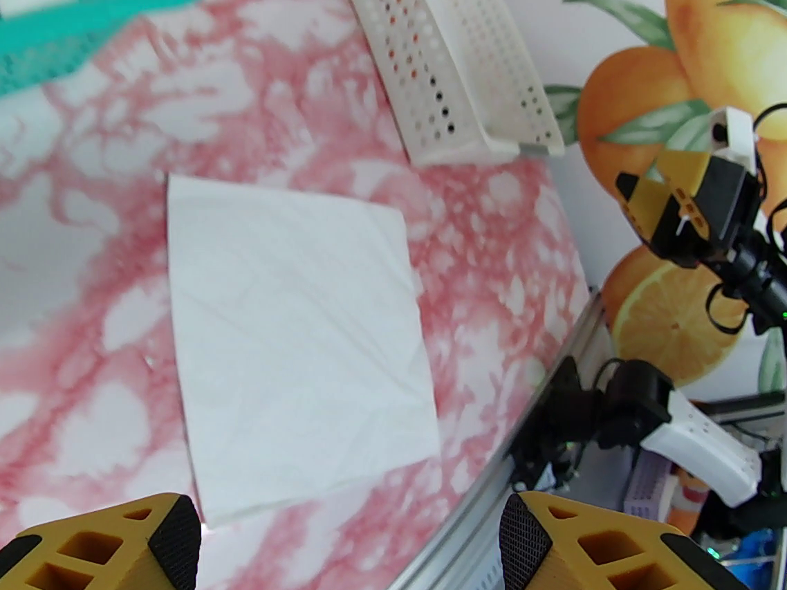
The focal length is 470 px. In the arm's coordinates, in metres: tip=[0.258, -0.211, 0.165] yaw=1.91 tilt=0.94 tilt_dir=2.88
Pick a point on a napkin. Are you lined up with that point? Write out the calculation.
Napkin: at (306, 380)
Where the gripper would land if it went straight down: (129, 442)
Error right in the picture: about 0.111 m
Error up in the picture: about 0.039 m
Picture right, in the arm's axes = (cos(yaw), sin(yaw)) = (cos(1.91), sin(1.91)) = (-0.333, 0.943)
Picture up, in the arm's axes = (-sin(yaw), cos(yaw)) = (-0.943, -0.333)
Move = error right * picture right + error up * picture up = 0.111 * (-0.333, 0.943) + 0.039 * (-0.943, -0.333) = (-0.074, 0.092) m
New position = tip + move = (0.258, -0.211) + (-0.074, 0.092) = (0.184, -0.119) m
Length of the move = sqrt((-0.074)^2 + 0.092^2) = 0.118 m
Lined up (within 0.02 m)? 0.118 >= 0.02, so no
